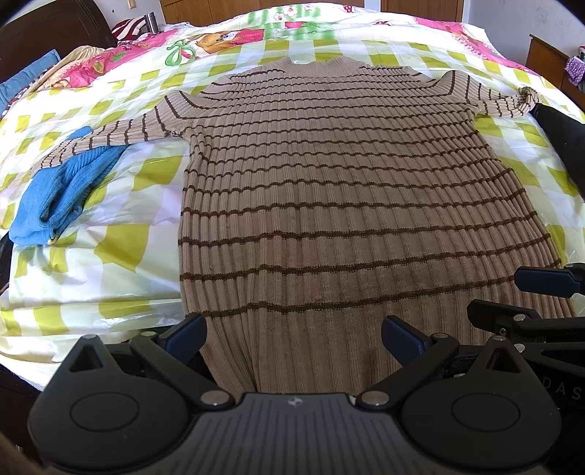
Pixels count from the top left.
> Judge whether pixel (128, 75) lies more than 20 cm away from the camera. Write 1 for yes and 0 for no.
1
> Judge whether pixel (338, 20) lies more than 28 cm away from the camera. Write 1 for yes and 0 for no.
1
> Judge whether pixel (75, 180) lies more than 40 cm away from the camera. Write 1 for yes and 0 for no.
0
